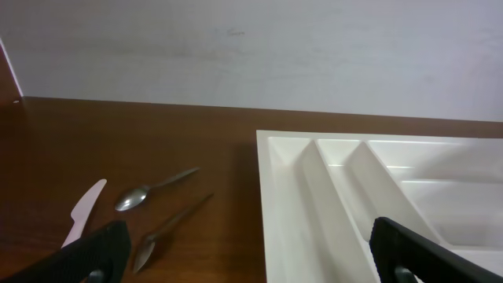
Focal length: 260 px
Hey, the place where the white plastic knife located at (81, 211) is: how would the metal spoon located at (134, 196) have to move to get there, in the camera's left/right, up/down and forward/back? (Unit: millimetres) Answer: Left by 61 mm, down by 17 mm and back by 11 mm
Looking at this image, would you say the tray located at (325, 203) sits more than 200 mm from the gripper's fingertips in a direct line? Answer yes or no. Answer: Yes
